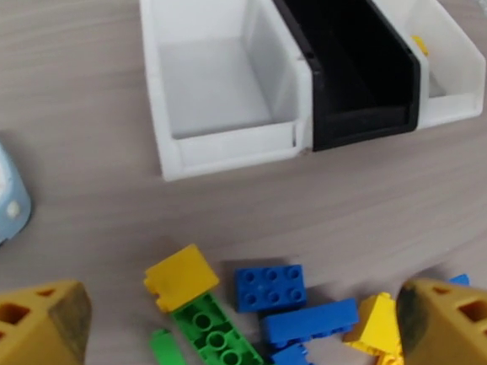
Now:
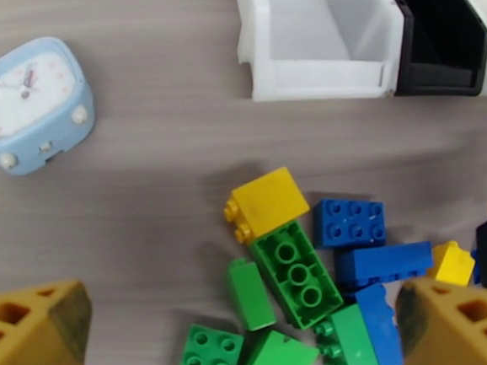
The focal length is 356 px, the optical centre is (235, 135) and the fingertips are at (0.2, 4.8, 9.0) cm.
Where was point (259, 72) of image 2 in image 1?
[164, 154]
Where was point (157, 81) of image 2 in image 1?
[82, 165]
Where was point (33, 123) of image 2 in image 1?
out of view
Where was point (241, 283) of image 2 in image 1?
[161, 352]
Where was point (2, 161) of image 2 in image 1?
out of view
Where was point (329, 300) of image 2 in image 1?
[249, 361]
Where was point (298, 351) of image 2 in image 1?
out of view
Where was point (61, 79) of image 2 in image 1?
out of view
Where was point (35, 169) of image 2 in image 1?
out of view
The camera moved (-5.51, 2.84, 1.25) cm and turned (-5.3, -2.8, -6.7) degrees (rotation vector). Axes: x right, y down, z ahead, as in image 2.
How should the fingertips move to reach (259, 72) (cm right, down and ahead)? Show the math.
Same point in image 1: (164, 154)
Lens distortion: small
Corrected for the turn = (164, 154) rotated by (5.3, 2.8, 6.7) degrees = (182, 114)
Shift in x = 182 - 259 = -77 px
Pixels from centre = 182 - 235 = -53 px
Depth = (focal length * move right - pixels from centre * move ahead) / shift = (356 * (-5.51) - (-53) * 1.25) / (-77) = (-1961.56 - (-66.25)) / (-77) = -1895.31 / (-77) = 24.6 cm
Right of the camera = (x - centre x) * depth / focal length = (259 - 235) * 24.6 / 356 = 1.7 cm
Down from the camera = (y - centre y) * depth / focal length = (72 - 135) * 24.6 / 356 = -4.4 cm
From the fingertips = (right, down, depth) - fingertips = (1.7, -4.4, 24.6) - (0.2, 4.8, 9.0) = (1.5, -9.2, 15.6) cm
Between the fingers? no
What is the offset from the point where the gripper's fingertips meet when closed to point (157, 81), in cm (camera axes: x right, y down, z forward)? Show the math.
Same point in image 1: (82, 165)
Lens distortion: too large to triangulate
Estimated depth ≈ 27.4 cm
Right of the camera ≈ -6.3 cm
Down from the camera ≈ -4.3 cm
From the fingertips = (right, down, depth) - fingertips = (-6.3, -4.3, 27.4) - (0.2, 4.8, 9.0) = (-6.5, -9.1, 18.4) cm
Between the fingers? no
